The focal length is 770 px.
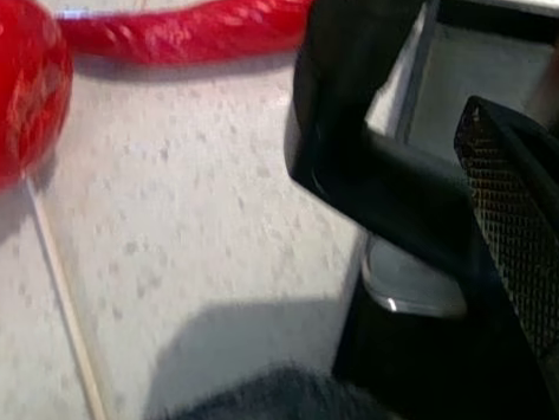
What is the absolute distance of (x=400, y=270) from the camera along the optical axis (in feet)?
0.818

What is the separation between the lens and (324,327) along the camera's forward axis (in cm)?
25.6

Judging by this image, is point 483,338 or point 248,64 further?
point 248,64

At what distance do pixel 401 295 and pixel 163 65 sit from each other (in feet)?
0.448

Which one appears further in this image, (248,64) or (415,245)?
(248,64)

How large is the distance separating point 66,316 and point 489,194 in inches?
6.43

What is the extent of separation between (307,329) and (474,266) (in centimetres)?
6.8

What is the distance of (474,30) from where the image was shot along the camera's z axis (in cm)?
33.6

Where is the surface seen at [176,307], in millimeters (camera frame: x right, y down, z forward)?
(-35, 32, 256)

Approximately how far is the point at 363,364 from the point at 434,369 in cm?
2.0

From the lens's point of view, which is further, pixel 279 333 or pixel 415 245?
pixel 279 333

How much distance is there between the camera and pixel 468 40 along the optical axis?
0.332 metres

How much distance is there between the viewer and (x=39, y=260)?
0.855 ft

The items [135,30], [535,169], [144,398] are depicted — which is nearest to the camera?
[535,169]

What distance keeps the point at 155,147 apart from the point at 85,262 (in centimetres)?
5.7

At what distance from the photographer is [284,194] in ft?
0.938

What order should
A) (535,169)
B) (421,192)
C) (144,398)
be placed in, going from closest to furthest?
1. (535,169)
2. (421,192)
3. (144,398)

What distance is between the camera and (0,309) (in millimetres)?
248

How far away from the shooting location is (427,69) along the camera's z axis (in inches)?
12.66

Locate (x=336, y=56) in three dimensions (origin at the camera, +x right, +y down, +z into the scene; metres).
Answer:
(0.011, -0.032, 0.165)

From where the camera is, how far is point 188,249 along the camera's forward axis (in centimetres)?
26.9

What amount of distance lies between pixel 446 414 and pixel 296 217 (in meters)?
0.082

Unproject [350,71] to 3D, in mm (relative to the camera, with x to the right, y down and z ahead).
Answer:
(14, -29, 167)
